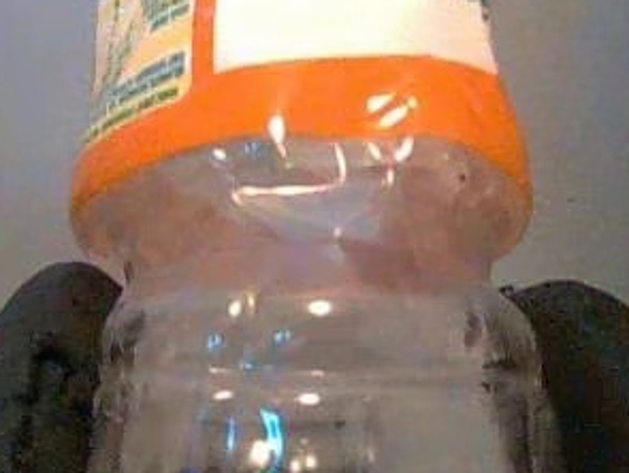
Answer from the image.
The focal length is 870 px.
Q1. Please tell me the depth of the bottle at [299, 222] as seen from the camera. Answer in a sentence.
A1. The camera depth at the bottle at [299, 222] is 2.9 inches.

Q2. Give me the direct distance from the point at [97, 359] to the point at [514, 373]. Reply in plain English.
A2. Straight-line distance, the point at [97, 359] to the point at [514, 373]: 1.5 inches.

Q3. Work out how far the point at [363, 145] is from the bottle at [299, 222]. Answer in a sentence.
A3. The straight-line distance between the point at [363, 145] and the bottle at [299, 222] is 0.3 inches.

